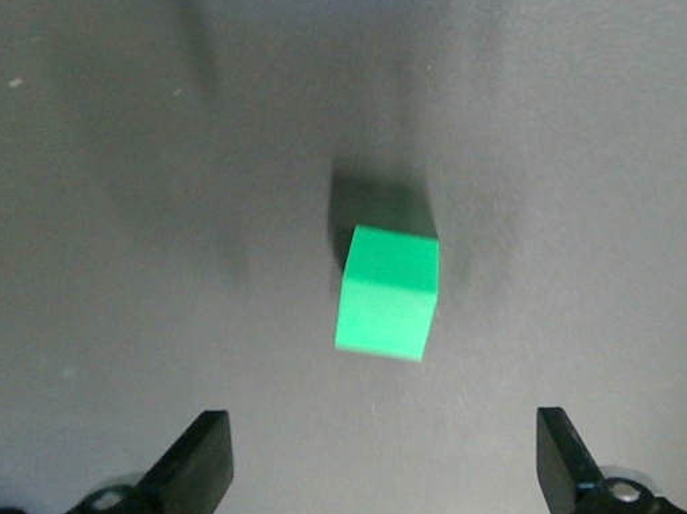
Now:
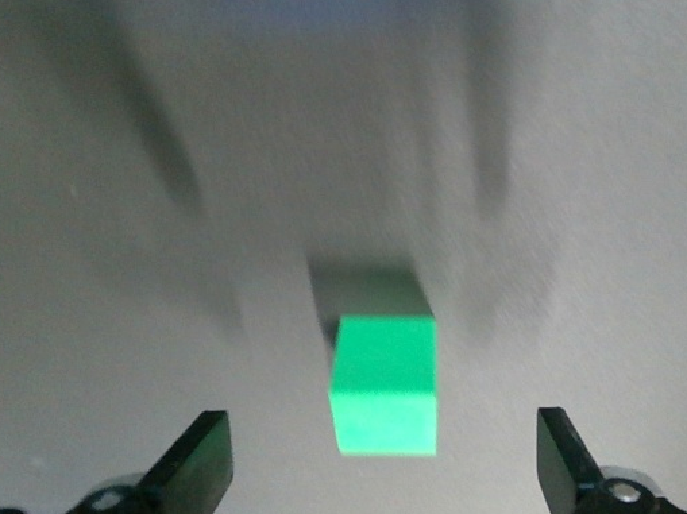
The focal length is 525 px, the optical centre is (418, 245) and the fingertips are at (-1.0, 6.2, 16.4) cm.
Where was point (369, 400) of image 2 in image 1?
[373, 291]
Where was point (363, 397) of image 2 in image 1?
[369, 288]
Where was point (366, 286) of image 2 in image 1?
[378, 203]
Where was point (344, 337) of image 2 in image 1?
[356, 243]
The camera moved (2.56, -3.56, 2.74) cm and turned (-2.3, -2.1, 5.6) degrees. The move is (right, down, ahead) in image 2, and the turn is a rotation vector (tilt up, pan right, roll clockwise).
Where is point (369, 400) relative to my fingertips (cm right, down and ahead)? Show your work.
Same point in image 1: (373, 291)
Lens distortion: small
Corrected for the turn = (373, 291) rotated by (2.3, 2.1, -5.6) degrees = (396, 273)
Disparity in y = 273 − 400 = -127 px
Pixels from centre = 273 − 245 = 28 px
Depth = (focal length × move down − pixels from centre × move ahead) ÷ disparity = (525 × (-3.56) − 28 × 2.74) ÷ (-127) = (-1869 − 76.72) ÷ (-127) = -1945.72 ÷ (-127) = 15.3 cm
Right of the camera = (x − centre x) × depth ÷ focal length = (369 − 418) × 15.3 ÷ 525 = -1.4 cm
Down from the camera = (y − centre y) × depth ÷ focal length = (400 − 245) × 15.3 ÷ 525 = 4.5 cm
From the fingertips = (right, down, depth) − fingertips = (-1.4, 4.5, 15.3) − (-1.0, 6.2, 16.4) = (-0.4, -1.7, -1.1) cm
Is that point where the fingertips would close? maybe
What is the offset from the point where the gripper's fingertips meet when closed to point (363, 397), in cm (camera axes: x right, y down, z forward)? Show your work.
Same point in image 1: (369, 288)
Lens distortion: small
Corrected for the turn = (369, 288) rotated by (2.3, 2.1, -5.6) degrees = (392, 270)
Disparity in y = 270 − 397 = -127 px
Pixels from centre = 270 − 245 = 25 px
Depth = (focal length × move down − pixels from centre × move ahead) ÷ disparity = (525 × (-3.56) − 25 × 2.74) ÷ (-127) = (-1869 − 68.5) ÷ (-127) = -1937.5 ÷ (-127) = 15.3 cm
Right of the camera = (x − centre x) × depth ÷ focal length = (363 − 418) × 15.3 ÷ 525 = -1.6 cm
Down from the camera = (y − centre y) × depth ÷ focal length = (397 − 245) × 15.3 ÷ 525 = 4.4 cm
From the fingertips = (right, down, depth) − fingertips = (-1.6, 4.4, 15.3) − (-1.0, 6.2, 16.4) = (-0.6, -1.8, -1.1) cm
Is that point where the fingertips would close? no
